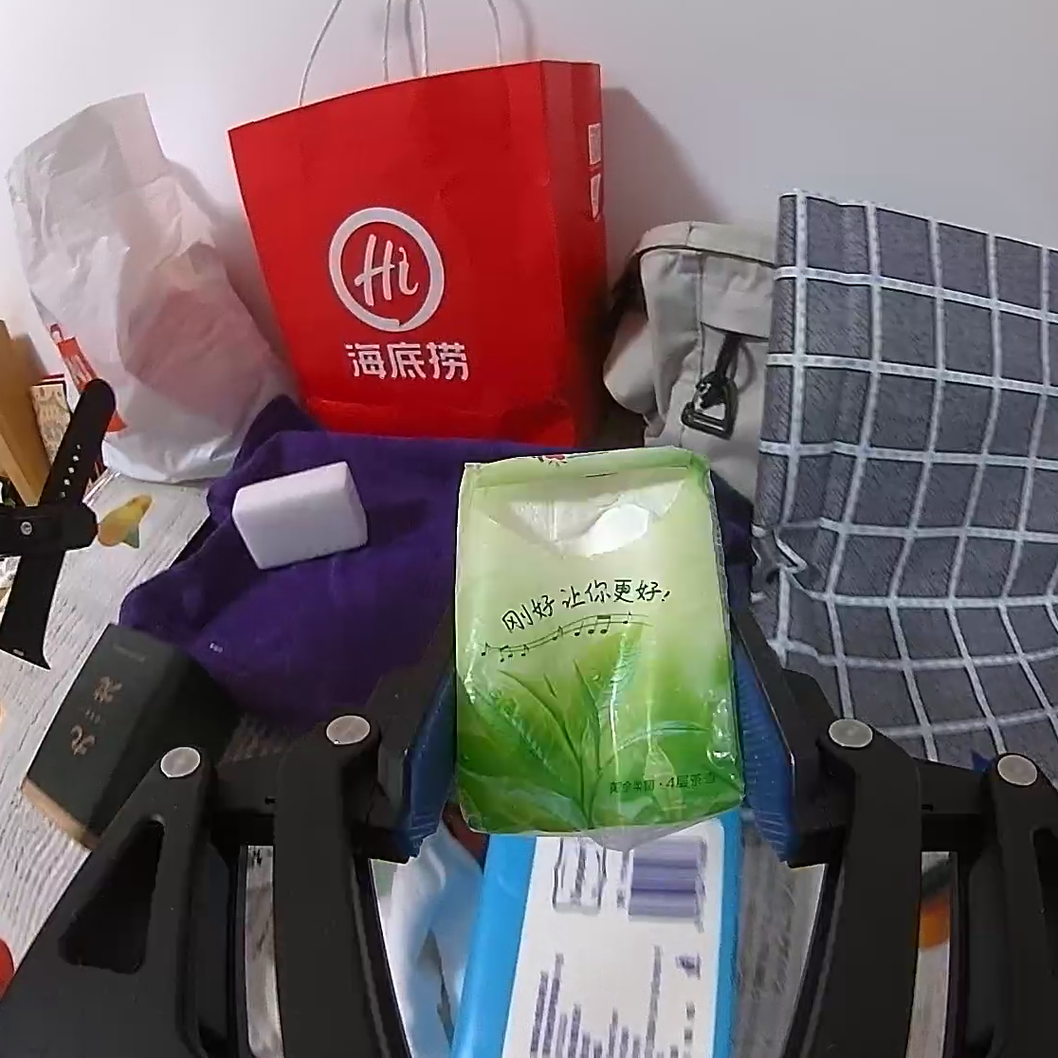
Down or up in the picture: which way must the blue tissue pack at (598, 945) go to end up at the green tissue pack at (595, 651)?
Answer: up
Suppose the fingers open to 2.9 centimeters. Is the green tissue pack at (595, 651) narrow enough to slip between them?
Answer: no
